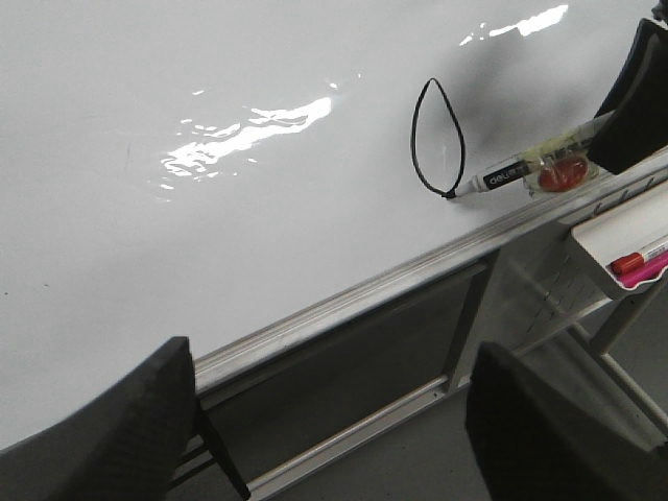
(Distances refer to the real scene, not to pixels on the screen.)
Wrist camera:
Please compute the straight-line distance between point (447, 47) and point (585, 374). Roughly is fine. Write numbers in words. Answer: Forty-three inches.
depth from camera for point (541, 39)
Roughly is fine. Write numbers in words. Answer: Fourteen inches.
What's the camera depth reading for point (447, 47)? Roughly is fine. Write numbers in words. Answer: Thirteen inches.
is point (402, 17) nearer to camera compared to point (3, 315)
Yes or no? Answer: No.
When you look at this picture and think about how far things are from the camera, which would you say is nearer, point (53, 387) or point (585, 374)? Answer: Point (53, 387).
